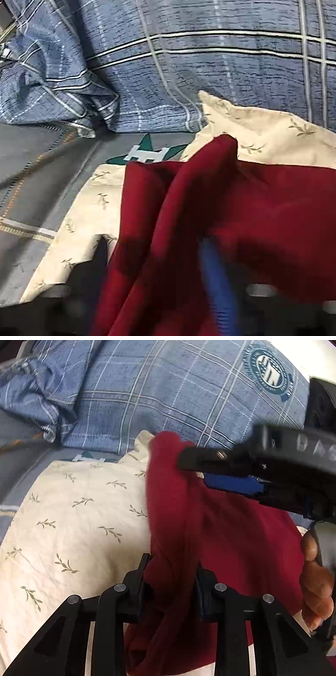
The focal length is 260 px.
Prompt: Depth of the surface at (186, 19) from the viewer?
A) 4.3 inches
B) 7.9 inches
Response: B) 7.9 inches

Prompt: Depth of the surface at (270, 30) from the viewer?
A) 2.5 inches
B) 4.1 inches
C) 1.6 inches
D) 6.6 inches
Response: D) 6.6 inches

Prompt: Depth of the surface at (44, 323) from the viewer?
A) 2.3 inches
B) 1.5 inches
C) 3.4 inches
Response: A) 2.3 inches

